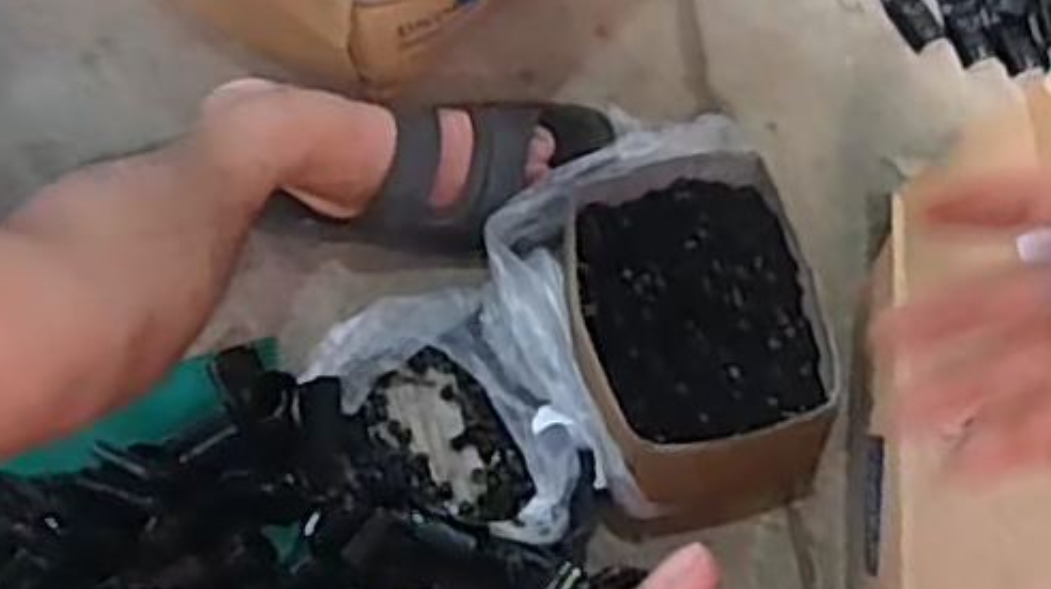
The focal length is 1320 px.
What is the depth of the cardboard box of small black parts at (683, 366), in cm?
87.9
